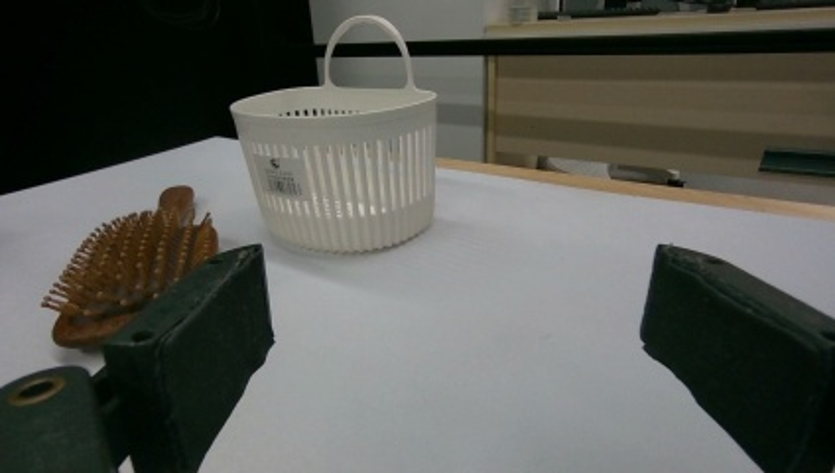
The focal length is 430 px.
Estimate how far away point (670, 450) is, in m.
0.160
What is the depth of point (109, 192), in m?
0.467
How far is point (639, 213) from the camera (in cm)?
34.8
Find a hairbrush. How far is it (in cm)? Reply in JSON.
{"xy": [146, 247], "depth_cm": 25.8}
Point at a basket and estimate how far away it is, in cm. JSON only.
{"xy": [337, 142], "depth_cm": 26.7}
